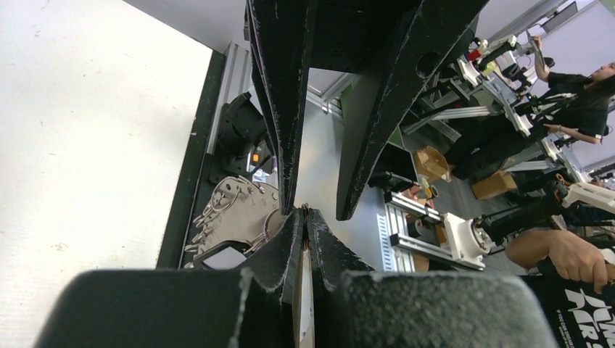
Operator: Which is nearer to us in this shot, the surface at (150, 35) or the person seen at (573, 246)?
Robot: The surface at (150, 35).
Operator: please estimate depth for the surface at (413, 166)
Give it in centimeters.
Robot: 89.2 cm from the camera.
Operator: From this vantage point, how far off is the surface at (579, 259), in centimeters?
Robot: Approximately 73.8 cm.
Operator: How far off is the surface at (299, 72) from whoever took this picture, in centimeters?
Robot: 11.2 cm, roughly.
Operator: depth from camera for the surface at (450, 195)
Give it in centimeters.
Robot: 298.7 cm or so.
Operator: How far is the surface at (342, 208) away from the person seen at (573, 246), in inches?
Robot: Around 35.2 in.
